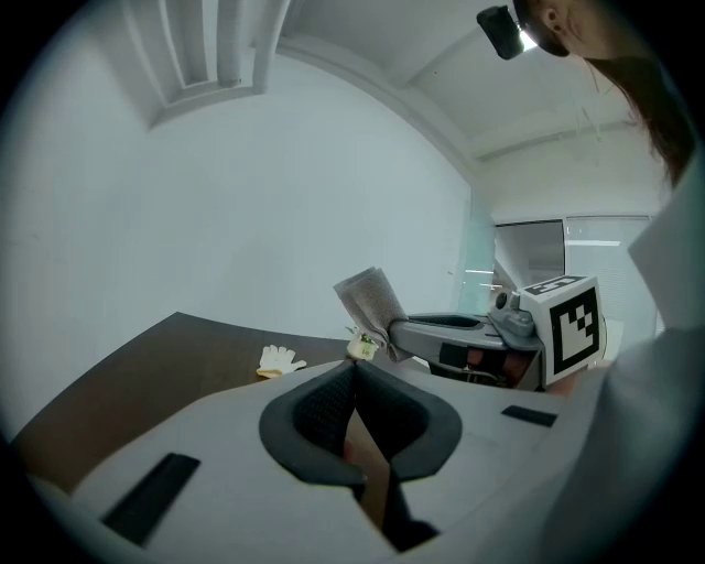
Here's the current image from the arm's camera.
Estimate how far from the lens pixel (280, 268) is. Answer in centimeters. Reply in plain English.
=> Around 76.9 cm.
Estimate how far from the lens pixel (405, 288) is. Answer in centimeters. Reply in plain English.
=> Around 118.2 cm.
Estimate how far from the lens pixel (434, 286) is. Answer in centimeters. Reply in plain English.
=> Around 135.4 cm.
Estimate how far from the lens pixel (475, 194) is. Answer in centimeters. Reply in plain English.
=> Around 178.6 cm.
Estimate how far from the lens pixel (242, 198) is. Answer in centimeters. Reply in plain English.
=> Around 66.1 cm.
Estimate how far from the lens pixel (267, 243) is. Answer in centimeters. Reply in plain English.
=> Around 73.3 cm.
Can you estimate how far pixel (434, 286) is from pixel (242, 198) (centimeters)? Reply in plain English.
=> Looks like 147.1 cm.
